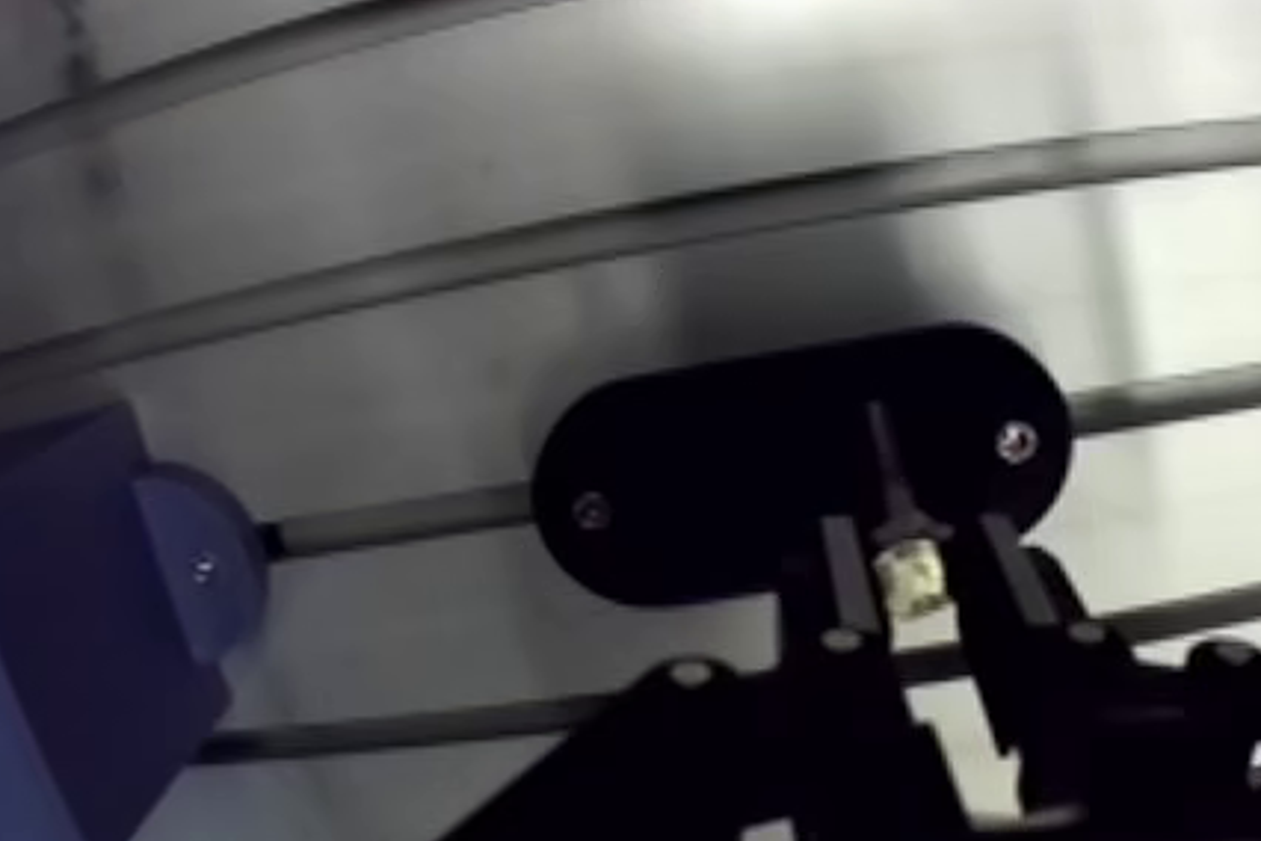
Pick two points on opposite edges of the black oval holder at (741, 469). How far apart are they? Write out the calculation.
Real size ≈ 10.3 cm
Edge pixels: (534, 512), (1071, 419)
Size in pixels = sqrt((1071 - 534)^2 + (512 - 419)^2) = 545 px
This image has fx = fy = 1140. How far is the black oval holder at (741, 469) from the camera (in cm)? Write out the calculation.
Depth = focal length * real size / size in pixels = 1140 * 10.3 / 545 = 21.5 cm
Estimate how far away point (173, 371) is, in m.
0.22
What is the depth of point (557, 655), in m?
0.24
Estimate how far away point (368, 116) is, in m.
0.20
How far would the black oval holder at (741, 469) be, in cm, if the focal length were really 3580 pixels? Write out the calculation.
Depth = focal length * real size / size in pixels = 3580 * 10.3 / 545 = 67.7 cm
